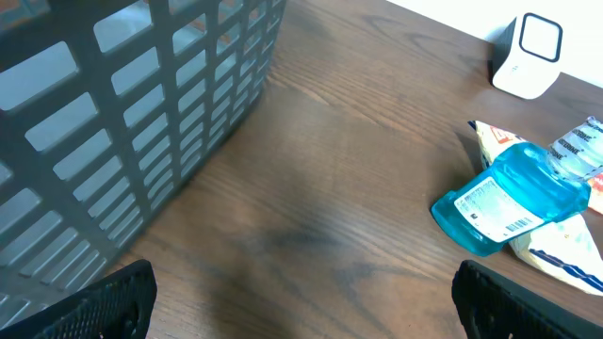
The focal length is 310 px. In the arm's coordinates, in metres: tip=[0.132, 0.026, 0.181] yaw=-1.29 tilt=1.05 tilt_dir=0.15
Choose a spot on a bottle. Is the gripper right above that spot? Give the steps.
Bottle: pixel (530, 191)
Where the gripper would land: (249, 335)
Offset right in the image ≈ 0.216 m
Offset up in the image ≈ 0.102 m
Image right, in the arm's axes = (cos(yaw), sin(yaw)) = (cos(-1.29), sin(-1.29)) = (0.277, -0.961)
Image up, in the arm's axes = (-sin(yaw), cos(yaw)) = (0.961, 0.277)
Move = offset right × image right + offset up × image up = 0.216 × (0.277, -0.961) + 0.102 × (0.961, 0.277) = (0.158, -0.179) m
Goal = tip + move = (0.132, 0.026) + (0.158, -0.179) = (0.290, -0.153) m
Distance to move = √(0.158² + (-0.179)²) = 0.239 m
Lined up (within 0.02 m)? 0.239 ≥ 0.02, so no
